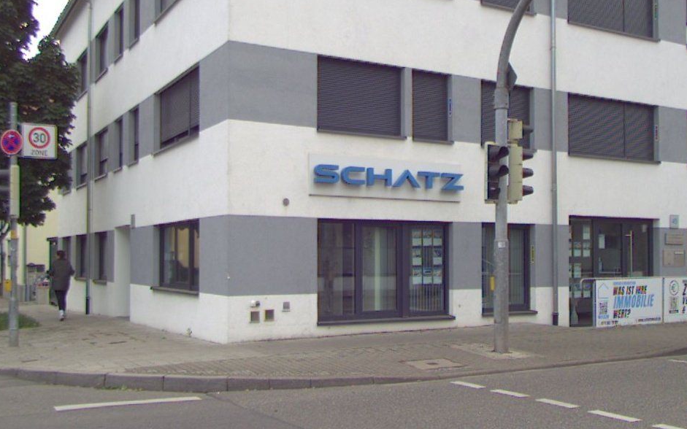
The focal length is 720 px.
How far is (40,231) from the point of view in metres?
35.0

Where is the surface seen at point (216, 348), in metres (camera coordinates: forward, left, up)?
(10.23, 1.84, -1.85)

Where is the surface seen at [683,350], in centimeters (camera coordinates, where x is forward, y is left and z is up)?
(1102, -519, -200)

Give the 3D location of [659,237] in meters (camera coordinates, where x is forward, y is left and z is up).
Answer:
(17.07, -7.42, -0.53)

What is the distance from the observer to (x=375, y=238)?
13.6 m

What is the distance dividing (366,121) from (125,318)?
23.0ft

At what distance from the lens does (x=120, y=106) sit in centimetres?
1777

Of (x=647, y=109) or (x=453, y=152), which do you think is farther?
(x=647, y=109)

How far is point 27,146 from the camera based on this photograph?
1308 centimetres

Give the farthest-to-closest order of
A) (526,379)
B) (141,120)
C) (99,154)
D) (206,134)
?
(99,154) > (141,120) > (206,134) > (526,379)

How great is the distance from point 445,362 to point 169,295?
6.60m

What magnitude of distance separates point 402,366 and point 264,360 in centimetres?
176

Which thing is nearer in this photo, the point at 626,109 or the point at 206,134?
the point at 206,134

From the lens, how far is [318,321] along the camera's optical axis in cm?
1247

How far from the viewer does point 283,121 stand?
12302 millimetres

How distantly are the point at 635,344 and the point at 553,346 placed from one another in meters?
1.48

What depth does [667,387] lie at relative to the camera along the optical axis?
26.1ft

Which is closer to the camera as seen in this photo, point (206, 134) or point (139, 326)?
point (206, 134)

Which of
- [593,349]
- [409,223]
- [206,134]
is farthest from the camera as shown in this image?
[409,223]

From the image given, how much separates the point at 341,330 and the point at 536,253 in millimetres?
5080

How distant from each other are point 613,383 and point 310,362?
3.57m

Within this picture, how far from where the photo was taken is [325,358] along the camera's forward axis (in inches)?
367

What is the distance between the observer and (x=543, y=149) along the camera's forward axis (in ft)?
50.2
